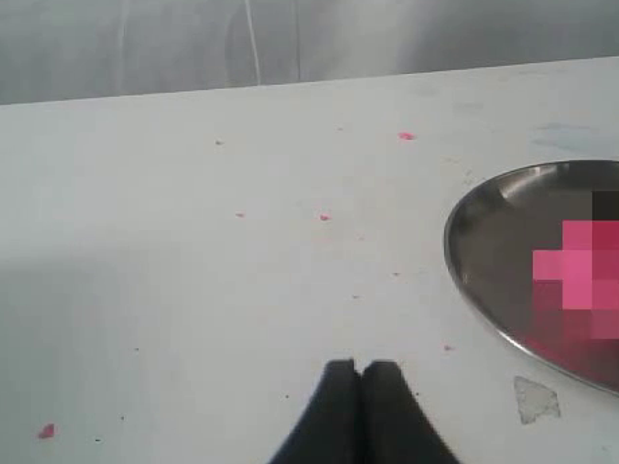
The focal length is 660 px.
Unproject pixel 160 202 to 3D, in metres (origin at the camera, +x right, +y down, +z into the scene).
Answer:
(-0.113, -0.023, 0.515)

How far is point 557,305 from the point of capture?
39.2 cm

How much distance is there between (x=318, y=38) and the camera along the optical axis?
2.554ft

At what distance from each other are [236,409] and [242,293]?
91mm

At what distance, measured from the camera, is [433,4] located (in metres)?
0.766

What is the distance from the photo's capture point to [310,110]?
65.6 centimetres

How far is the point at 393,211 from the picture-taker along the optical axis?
0.490 meters

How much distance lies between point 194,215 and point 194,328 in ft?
0.412

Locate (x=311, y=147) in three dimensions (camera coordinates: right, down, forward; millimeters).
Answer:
(2, -75, 586)

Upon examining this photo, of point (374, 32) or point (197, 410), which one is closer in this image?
point (197, 410)

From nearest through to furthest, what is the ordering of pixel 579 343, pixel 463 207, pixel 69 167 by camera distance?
pixel 579 343, pixel 463 207, pixel 69 167

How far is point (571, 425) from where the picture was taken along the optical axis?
322 millimetres

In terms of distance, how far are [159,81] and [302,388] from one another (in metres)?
0.529

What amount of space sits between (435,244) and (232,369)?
0.559ft

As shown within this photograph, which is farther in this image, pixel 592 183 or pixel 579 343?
pixel 592 183

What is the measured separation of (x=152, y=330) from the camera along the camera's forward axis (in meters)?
0.394

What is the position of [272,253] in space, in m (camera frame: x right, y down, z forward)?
(-0.025, 0.015, 0.452)

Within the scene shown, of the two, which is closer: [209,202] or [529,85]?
[209,202]

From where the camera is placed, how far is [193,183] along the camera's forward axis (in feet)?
1.763

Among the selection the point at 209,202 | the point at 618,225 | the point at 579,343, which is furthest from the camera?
the point at 209,202

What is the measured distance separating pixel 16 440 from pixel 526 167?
384 millimetres

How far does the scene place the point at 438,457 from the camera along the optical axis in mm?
83

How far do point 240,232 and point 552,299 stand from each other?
216mm
